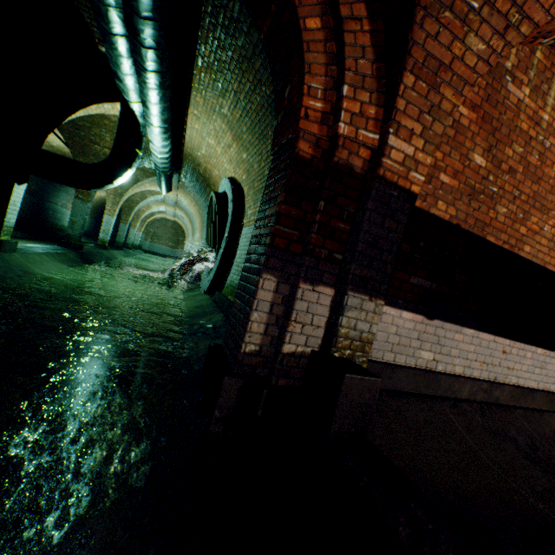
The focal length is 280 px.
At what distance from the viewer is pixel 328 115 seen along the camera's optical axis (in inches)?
92.7

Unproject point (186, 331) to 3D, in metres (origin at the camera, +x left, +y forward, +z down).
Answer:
(1.52, 4.60, 0.90)

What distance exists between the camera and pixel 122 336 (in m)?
4.14

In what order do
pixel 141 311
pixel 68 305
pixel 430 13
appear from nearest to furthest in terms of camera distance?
pixel 430 13 → pixel 68 305 → pixel 141 311

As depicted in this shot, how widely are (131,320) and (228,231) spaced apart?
288 centimetres

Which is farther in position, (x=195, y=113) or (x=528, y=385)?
(x=195, y=113)

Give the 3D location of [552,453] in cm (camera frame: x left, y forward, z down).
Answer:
(-288, 290, 183)

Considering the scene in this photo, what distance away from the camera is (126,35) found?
410cm

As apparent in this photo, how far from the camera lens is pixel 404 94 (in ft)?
7.43

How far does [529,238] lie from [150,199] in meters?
21.1

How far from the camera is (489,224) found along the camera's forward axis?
3.19 metres

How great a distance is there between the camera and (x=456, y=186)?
2.95 meters

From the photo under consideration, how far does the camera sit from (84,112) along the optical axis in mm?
6578

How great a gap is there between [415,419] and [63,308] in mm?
5378

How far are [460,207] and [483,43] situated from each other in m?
1.40

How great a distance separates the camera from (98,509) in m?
1.35

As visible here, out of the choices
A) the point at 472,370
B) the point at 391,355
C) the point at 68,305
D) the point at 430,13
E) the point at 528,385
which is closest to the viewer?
the point at 430,13

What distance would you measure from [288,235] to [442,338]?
7.07ft

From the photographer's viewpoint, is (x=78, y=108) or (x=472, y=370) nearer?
(x=472, y=370)

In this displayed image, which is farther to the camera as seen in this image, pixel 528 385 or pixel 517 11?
pixel 528 385

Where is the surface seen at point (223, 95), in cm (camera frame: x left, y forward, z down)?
(107, 548, -359)

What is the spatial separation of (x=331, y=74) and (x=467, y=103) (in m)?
1.63

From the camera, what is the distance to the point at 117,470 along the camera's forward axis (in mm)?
1597
